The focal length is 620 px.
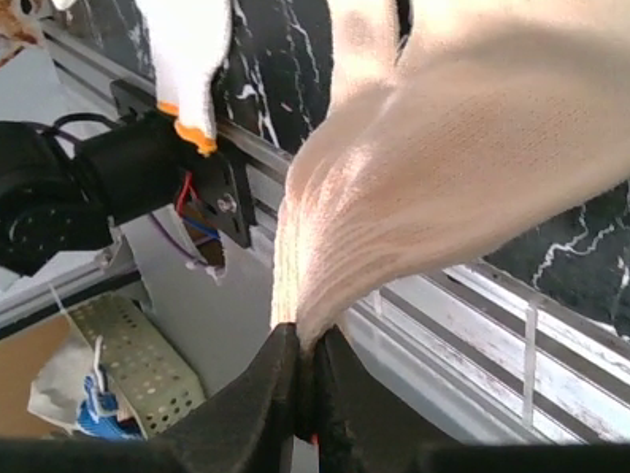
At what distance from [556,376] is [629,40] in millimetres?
128

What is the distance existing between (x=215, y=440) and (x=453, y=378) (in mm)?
213

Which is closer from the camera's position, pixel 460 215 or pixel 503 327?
pixel 460 215

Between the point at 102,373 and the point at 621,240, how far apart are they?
67.9 centimetres

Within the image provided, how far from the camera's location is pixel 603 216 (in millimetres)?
176

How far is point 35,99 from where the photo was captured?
2.234ft

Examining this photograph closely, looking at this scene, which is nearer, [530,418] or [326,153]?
[326,153]

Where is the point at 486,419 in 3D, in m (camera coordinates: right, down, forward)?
(0.074, 0.080, 0.267)

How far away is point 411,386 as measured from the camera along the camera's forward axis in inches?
12.18

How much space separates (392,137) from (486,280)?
107 millimetres

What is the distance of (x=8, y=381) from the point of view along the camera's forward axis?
0.78 metres

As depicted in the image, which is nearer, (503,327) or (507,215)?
(507,215)

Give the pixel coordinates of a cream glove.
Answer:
[494,75]

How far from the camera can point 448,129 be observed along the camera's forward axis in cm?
14.0

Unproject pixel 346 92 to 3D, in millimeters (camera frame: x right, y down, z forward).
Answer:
(12, -55, 239)

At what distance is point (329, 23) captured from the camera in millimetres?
246

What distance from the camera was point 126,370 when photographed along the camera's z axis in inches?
29.26

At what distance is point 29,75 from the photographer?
0.67m
